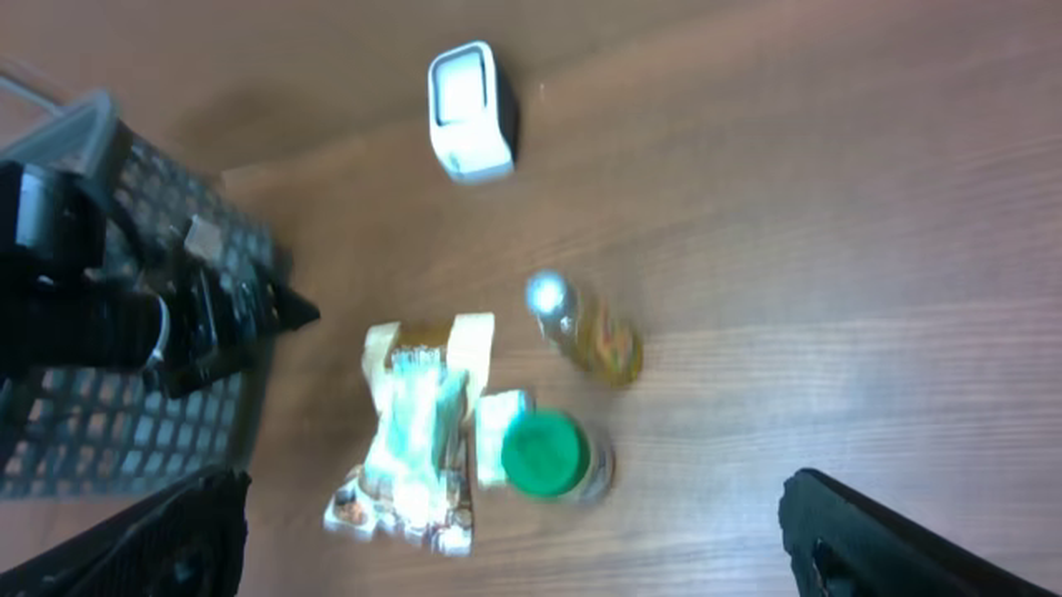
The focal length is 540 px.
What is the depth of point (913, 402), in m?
0.379
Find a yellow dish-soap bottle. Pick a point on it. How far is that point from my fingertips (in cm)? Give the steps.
Where the fingertips would meet: at (525, 493), depth ~ 9.5 cm
Yellow dish-soap bottle: at (594, 339), depth ~ 40.1 cm
Ahead = object depth - fingertip depth = 40.1 - 9.5 = 30.6 cm
Right of the fingertips ~ 5.1 cm
Down from the fingertips ~ -0.3 cm
Distance = sqrt(ahead**2 + right**2 + down**2) = sqrt(30.6**2 + 5.1**2 + (-0.3)**2) = 31.0 cm
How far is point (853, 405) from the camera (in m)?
0.395
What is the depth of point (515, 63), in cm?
68.4
